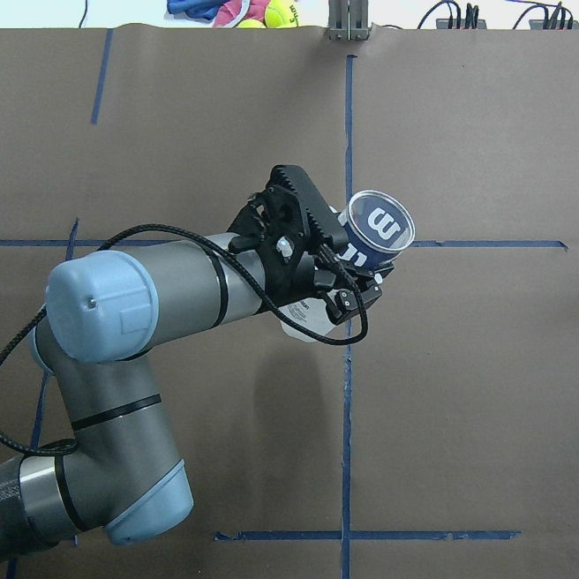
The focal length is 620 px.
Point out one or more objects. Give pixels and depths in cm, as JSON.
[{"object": "yellow tennis ball on desk", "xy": [277, 13], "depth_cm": 111.6}, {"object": "aluminium frame post", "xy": [349, 19], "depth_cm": 99.2}, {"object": "blue and pink cloth", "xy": [223, 11], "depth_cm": 116.8}]
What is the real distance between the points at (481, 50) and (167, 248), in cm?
76.6
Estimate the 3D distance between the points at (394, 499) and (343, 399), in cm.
14.3
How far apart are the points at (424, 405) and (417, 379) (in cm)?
3.5
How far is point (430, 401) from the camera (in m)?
0.82
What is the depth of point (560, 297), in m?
0.87
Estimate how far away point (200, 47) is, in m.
1.02
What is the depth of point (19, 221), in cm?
90.3
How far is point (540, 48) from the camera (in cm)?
102.6
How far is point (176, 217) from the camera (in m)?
0.91
